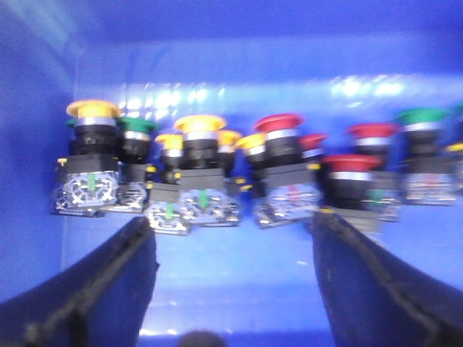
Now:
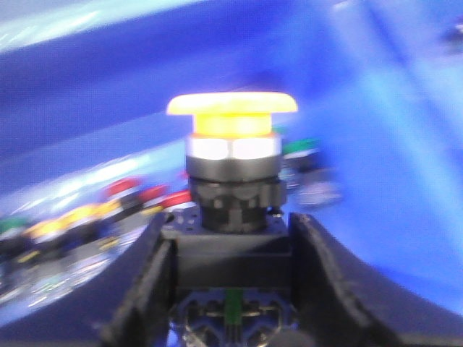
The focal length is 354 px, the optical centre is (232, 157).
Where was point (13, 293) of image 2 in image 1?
[128, 206]
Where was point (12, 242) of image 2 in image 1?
[139, 146]
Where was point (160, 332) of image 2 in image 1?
on the gripper
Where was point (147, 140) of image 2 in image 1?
[318, 68]
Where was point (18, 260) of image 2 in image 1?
[141, 169]
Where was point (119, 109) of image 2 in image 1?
[303, 15]
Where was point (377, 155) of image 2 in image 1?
out of view
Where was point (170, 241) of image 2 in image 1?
on the gripper
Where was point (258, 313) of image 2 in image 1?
moved
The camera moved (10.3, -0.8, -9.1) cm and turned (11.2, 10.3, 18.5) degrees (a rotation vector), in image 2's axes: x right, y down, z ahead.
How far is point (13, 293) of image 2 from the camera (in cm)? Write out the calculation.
Same point in image 1: (128, 206)
Lens distortion: small
With the camera's turn undone = (128, 206) rotated by (-11.2, -10.3, -18.5) degrees = (83, 331)
Disparity in x = 83 − 13 = 70 px
Pixels from centre = 83 − 232 = -149 px
Depth = (focal length × move right − pixels from centre × move ahead) / disparity = (354 × 10.3 − (-149) × (-9.1)) / 70 = (3646.2 − 1355.9) / 70 = 2290.3 / 70 = 32.7 cm
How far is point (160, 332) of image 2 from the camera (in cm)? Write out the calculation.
Same point in image 1: it moves with the camera, so can't triangulate
Depth ≈ 8.7 cm
